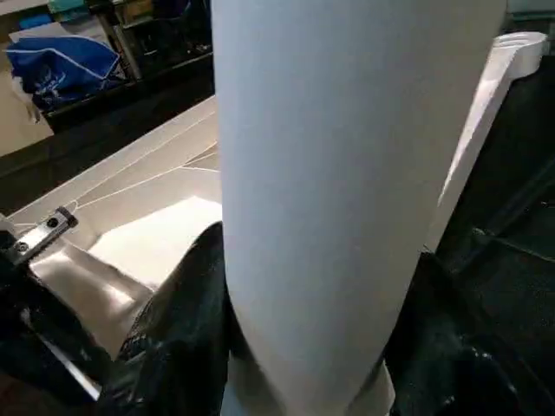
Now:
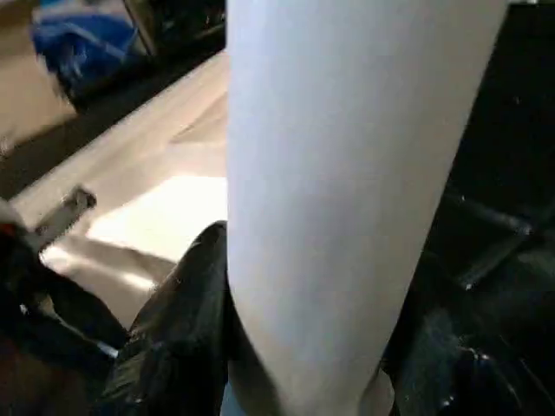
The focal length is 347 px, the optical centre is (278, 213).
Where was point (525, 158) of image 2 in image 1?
[485, 186]
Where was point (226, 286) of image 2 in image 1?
on the gripper
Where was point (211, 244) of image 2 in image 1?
on the gripper
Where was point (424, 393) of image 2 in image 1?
on the gripper
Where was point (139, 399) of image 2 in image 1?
on the gripper
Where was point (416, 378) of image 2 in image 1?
on the gripper
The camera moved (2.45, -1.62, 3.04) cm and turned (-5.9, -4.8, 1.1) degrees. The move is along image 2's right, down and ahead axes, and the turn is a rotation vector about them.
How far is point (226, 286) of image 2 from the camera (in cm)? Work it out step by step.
Same point in image 1: it moves with the camera, so can't triangulate
Depth ≈ 7.8 cm
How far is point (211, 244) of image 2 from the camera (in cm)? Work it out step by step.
Same point in image 1: it moves with the camera, so can't triangulate
Depth ≈ 8.3 cm
